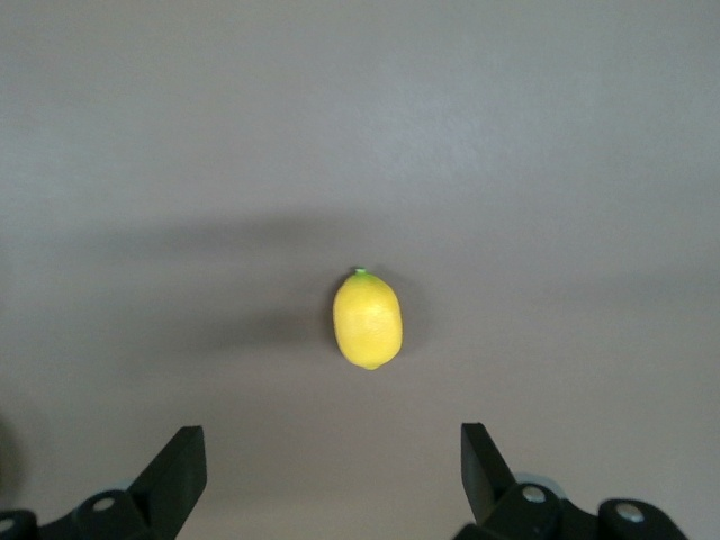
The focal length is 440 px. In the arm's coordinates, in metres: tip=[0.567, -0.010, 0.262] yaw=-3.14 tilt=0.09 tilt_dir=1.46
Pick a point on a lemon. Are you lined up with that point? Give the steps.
Lemon: pixel (366, 306)
Where the gripper would land: (350, 287)
Gap right in the picture ≈ 0.014 m
Gap up in the picture ≈ -0.014 m
Picture right, in the arm's axes = (cos(yaw), sin(yaw)) = (cos(-3.14), sin(-3.14)) = (-1.000, -0.002)
Picture up, in the arm's axes = (-sin(yaw), cos(yaw)) = (0.002, -1.000)
Move = gap right * picture right + gap up * picture up = 0.014 * (-1.000, -0.002) + (-0.014) * (0.002, -1.000) = (-0.014, 0.014) m
Target = tip + move = (0.567, -0.010) + (-0.014, 0.014) = (0.553, 0.004) m
Distance to move = sqrt((-0.014)^2 + 0.014^2) = 0.01980 m
Lined up (within 0.02 m)? 0.01980 < 0.02, so yes
